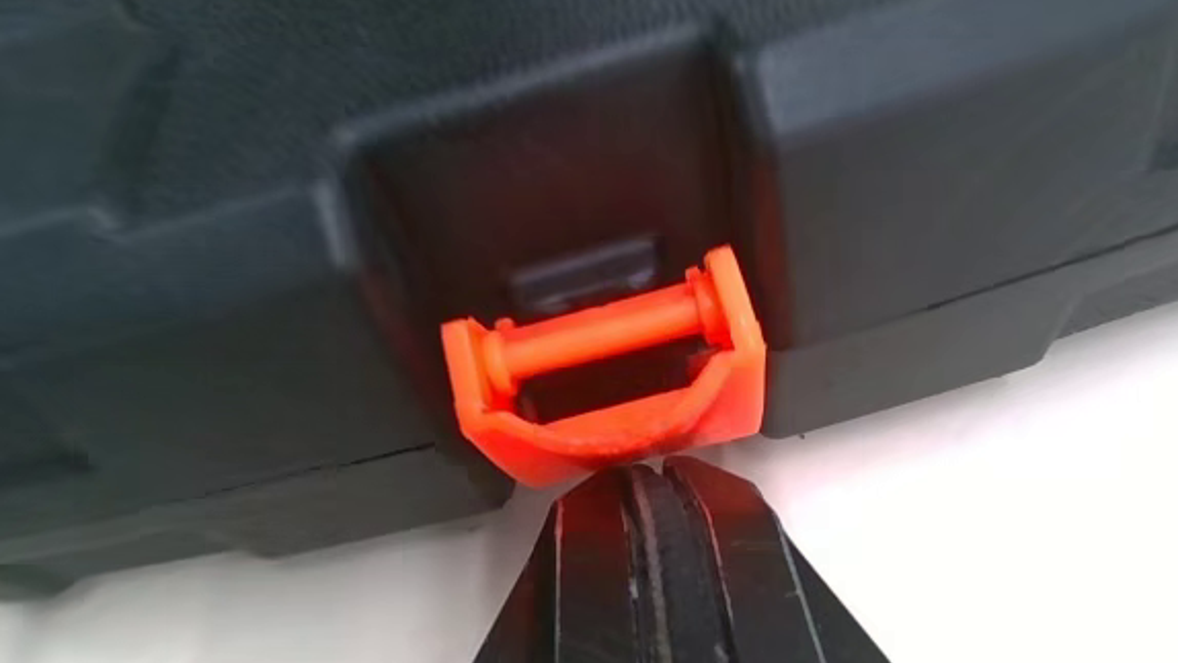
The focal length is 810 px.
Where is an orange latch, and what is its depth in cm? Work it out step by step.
Pixel: (491, 360)
Endpoints: (458, 417), (760, 334)
Size in the image = sqrt((760 - 458)^2 + (417 - 334)^2) = 313 px
Real size ≈ 2.7 cm
Distance = focal length * real size / size in the image = 810 * 2.7 / 313 = 7.0 cm
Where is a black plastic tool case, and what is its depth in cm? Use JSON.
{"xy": [259, 142], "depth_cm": 6.8}
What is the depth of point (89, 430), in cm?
7.6
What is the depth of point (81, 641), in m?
0.13
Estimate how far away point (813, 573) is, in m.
0.07
